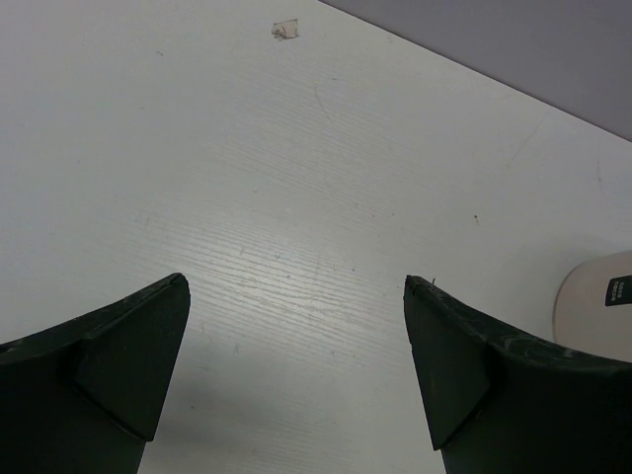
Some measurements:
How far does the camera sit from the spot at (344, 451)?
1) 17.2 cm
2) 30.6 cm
2
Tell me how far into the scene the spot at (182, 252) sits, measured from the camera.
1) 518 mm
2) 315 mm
2
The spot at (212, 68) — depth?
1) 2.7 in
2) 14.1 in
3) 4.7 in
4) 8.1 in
2
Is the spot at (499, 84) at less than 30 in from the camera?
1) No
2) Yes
2
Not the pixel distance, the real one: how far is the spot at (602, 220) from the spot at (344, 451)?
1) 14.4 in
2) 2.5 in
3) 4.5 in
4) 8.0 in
1
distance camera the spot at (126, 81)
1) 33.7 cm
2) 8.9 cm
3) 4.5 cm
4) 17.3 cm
1
